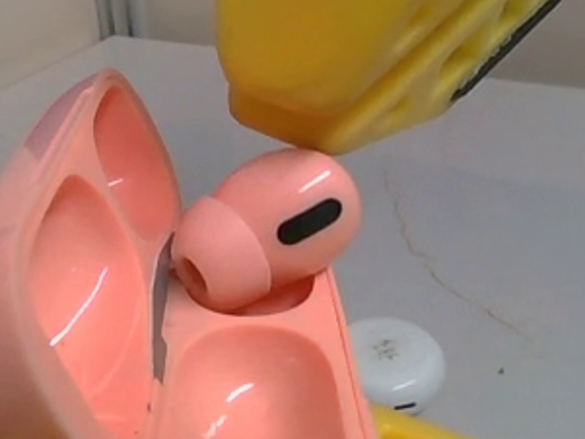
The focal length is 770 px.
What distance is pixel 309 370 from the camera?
0.074 meters

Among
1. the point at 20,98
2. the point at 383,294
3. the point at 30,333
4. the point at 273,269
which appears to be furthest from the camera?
the point at 20,98

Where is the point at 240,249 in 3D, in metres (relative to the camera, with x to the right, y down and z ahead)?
(-0.006, 0.003, 0.080)

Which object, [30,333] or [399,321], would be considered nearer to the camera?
[30,333]

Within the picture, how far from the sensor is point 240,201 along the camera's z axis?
83mm

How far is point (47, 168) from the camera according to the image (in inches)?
2.65

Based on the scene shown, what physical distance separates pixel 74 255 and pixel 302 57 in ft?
0.097

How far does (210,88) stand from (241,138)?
112mm

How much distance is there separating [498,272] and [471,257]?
1.8cm

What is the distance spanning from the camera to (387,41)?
0.243 ft

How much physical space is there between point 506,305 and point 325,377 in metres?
0.322

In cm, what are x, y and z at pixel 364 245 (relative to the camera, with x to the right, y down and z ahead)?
(3.9, 1.4, 42.7)

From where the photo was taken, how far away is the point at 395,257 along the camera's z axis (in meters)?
0.417

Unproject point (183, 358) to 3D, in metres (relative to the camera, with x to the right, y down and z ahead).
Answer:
(-0.010, 0.013, 0.073)

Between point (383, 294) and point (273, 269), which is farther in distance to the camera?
point (383, 294)

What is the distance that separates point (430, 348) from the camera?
0.324 meters

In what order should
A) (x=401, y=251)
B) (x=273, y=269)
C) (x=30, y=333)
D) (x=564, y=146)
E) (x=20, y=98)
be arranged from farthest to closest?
(x=20, y=98) > (x=564, y=146) > (x=401, y=251) > (x=273, y=269) > (x=30, y=333)

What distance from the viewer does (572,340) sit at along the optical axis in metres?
0.354

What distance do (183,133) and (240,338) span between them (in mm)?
503

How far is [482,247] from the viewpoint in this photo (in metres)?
0.421

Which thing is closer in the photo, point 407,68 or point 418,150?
point 407,68

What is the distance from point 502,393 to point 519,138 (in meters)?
0.255

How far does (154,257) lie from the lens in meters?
0.082
